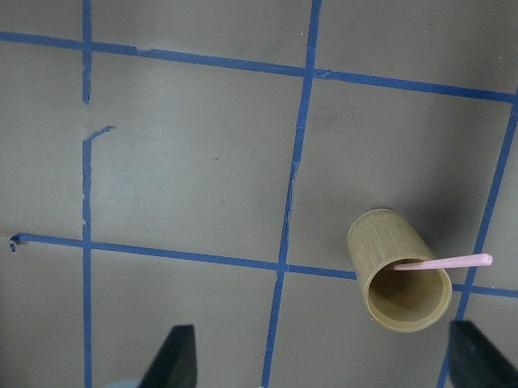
Determine if the end effector, advanced 0.4 metres along its pointing direction, would still be short of the cylinder. True or false? Answer: False
Looking at the gripper, is the cylinder off to its left or its right? Answer in a sentence. Answer: The side of the gripper that the cylinder is on is the right.
